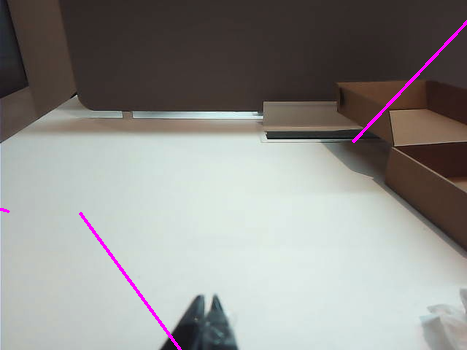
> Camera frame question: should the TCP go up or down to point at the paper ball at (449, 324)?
down
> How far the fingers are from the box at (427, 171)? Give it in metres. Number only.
0.409
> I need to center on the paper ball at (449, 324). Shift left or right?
right
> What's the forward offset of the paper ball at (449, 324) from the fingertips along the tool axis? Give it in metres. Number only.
0.108
